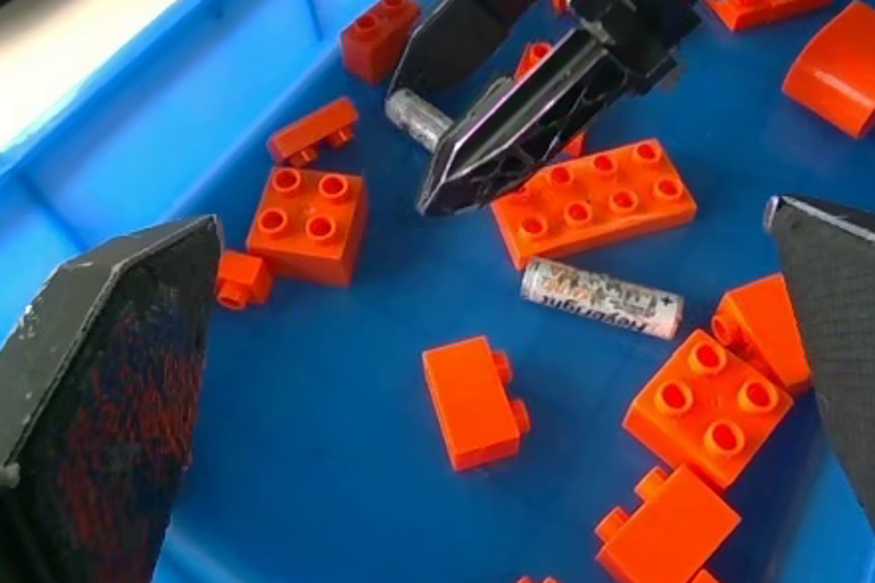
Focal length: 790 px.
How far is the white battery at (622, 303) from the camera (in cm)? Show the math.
Actual size ≈ 4.4 cm
Edge pixels: (525, 278), (680, 319)
Size in the image = sqrt((680 - 525)^2 + (319 - 278)^2) = 160 px
Depth = focal length * actual size / size in the image = 790 * 4.4 / 160 = 21.7 cm
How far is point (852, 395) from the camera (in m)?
0.08
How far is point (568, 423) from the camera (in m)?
0.21
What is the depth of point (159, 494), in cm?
7.6
